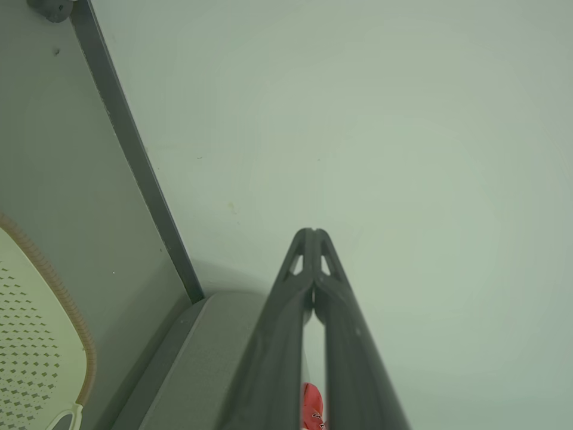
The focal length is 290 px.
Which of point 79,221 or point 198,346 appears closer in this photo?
point 79,221

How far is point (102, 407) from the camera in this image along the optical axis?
58.0cm

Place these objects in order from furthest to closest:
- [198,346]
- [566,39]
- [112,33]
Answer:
[198,346] → [112,33] → [566,39]

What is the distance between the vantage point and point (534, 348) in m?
0.650

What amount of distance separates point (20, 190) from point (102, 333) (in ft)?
1.035

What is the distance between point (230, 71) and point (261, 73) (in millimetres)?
58

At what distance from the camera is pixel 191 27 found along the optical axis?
529 mm

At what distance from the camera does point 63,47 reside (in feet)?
1.836

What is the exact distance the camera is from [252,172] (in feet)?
2.118

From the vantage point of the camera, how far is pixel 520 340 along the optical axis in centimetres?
64.8

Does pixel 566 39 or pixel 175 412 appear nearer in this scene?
pixel 566 39

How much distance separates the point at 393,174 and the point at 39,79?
0.666 metres

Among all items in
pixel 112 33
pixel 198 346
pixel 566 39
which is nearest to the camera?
pixel 566 39

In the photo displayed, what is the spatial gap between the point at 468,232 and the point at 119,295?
771 millimetres

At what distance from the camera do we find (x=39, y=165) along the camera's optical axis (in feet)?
1.669

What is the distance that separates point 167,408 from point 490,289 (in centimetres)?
73.5

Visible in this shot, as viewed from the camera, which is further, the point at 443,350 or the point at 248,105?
the point at 443,350

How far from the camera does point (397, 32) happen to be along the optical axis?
0.484 metres

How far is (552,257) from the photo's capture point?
1.758 feet

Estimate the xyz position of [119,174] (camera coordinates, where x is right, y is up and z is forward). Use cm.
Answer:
(-37.5, 9.2, 68.3)

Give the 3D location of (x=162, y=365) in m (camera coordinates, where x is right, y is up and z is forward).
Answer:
(-0.286, -0.350, 0.673)

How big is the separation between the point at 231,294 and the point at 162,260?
0.209 m

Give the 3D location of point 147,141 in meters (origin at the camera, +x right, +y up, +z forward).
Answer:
(-0.295, 0.155, 0.646)
